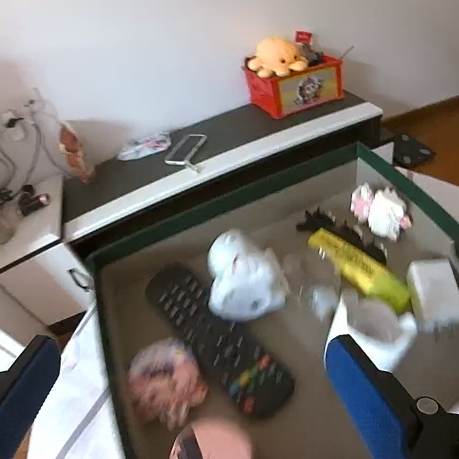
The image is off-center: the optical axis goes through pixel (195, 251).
how far is the orange plush from the camera along each axis (x forward, y right, z down)? give three numbers in centimeters.
(90.4, 28.9, -62.5)
Relative to the camera, what is the 3D location of the black remote? Give three values in centimeters along the axes x forward, y right, z down.
(21.5, 2.9, 8.0)
